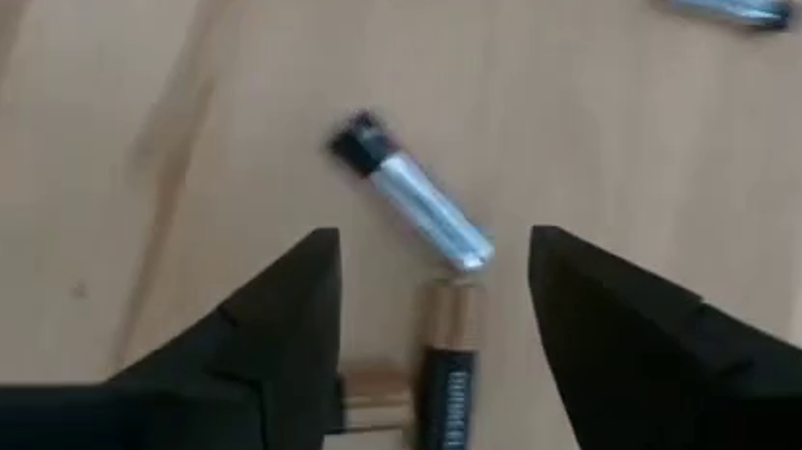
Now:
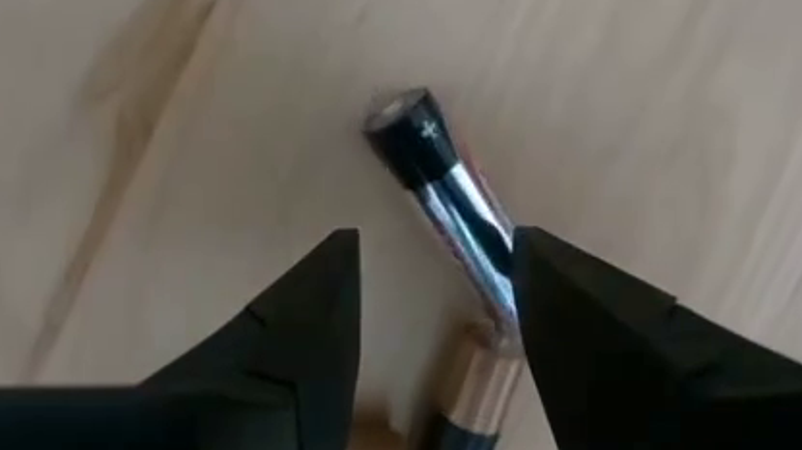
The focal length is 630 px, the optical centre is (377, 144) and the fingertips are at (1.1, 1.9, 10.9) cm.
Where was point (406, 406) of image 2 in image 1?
[404, 357]
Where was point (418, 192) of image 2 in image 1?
[369, 179]
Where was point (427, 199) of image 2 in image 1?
[376, 183]
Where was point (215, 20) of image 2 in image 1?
[218, 91]
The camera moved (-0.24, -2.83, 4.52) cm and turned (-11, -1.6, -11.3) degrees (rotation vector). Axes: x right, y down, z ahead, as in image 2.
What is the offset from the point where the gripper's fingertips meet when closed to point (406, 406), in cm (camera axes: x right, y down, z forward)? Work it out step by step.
Same point in image 1: (404, 357)
Lens distortion: small
With the camera's turn undone = (404, 357) rotated by (11, 1.6, 11.3) degrees = (391, 233)
Disparity in y = 233 - 406 = -173 px
Pixels from centre = 233 - 144 = 89 px
Depth = (focal length * move down - pixels from centre * move ahead) / disparity = (630 * (-2.83) - 89 * 4.52) / (-173) = (-1782.9 - 402.28) / (-173) = -2185.18 / (-173) = 12.6 cm
Right of the camera = (x - centre x) * depth / focal length = (406 - 377) * 12.6 / 630 = 0.6 cm
Down from the camera = (y - centre y) * depth / focal length = (406 - 144) * 12.6 / 630 = 5.2 cm
From the fingertips = (right, down, depth) - fingertips = (0.6, 5.2, 12.6) - (1.1, 1.9, 10.9) = (-0.5, 3.3, 1.7) cm
Would the fingertips close on that exact spot? no
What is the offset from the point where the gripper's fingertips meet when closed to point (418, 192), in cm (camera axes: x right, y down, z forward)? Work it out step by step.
Same point in image 1: (369, 179)
Lens distortion: small
With the camera's turn undone = (369, 179) rotated by (11, 1.6, 11.3) degrees = (392, 58)
Disparity in y = 58 - 192 = -134 px
Pixels from centre = 58 - 144 = -86 px
Depth = (focal length * move down - pixels from centre * move ahead) / disparity = (630 * (-2.83) - (-86) * 4.52) / (-134) = (-1782.9 - (-388.72)) / (-134) = -1394.18 / (-134) = 10.4 cm
Right of the camera = (x - centre x) * depth / focal length = (418 - 377) * 10.4 / 630 = 0.7 cm
Down from the camera = (y - centre y) * depth / focal length = (192 - 144) * 10.4 / 630 = 0.8 cm
From the fingertips = (right, down, depth) - fingertips = (0.7, 0.8, 10.4) - (1.1, 1.9, 10.9) = (-0.4, -1.1, -0.5) cm
Would the fingertips close on that exact spot? maybe
